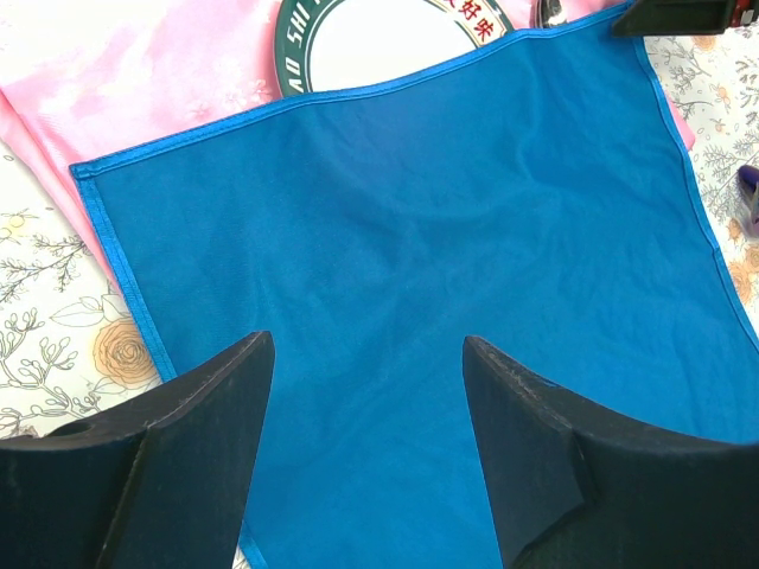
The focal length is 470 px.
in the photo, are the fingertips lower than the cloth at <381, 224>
Yes.
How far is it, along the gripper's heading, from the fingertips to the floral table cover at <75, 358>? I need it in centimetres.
4.9 centimetres or so.
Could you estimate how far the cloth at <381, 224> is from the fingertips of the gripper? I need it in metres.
0.175 metres.
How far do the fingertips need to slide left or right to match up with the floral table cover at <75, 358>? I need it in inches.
I'd say 6.3 inches to the left.
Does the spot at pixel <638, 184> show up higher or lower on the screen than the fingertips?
The spot at pixel <638, 184> is higher in the 2D image.
